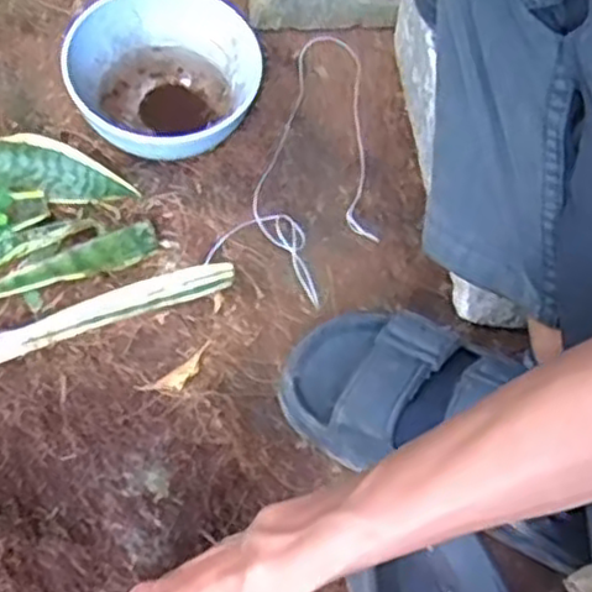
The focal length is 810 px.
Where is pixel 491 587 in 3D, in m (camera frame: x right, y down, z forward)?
(0.127, 0.188, 0.538)

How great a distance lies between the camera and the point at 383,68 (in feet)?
2.392

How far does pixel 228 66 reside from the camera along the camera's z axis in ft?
2.230

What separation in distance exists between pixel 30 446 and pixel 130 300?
12.5 cm

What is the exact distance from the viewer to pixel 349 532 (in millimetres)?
359

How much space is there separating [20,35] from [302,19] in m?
0.250

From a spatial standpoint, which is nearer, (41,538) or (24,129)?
(41,538)

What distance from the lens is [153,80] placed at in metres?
0.689

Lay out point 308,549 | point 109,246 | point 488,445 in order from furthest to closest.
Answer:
point 109,246
point 308,549
point 488,445

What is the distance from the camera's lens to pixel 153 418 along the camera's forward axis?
22.97 inches

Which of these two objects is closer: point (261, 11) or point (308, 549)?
point (308, 549)

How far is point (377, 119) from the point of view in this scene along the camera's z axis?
71.3 centimetres

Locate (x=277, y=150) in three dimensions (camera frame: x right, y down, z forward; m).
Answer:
(-0.016, -0.124, 0.683)

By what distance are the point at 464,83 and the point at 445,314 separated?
25.3 cm

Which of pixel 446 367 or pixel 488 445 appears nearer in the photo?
pixel 488 445

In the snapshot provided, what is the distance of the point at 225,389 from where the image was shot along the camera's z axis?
0.596m

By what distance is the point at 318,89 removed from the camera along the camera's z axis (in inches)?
28.30

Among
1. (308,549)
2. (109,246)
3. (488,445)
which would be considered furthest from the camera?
(109,246)

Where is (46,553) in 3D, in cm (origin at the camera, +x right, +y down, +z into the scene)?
(-15.6, 16.0, 52.1)

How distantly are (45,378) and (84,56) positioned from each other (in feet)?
0.859

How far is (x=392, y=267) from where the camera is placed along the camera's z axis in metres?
0.654

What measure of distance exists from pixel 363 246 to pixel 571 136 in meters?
0.296

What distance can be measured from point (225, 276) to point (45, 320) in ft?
0.445
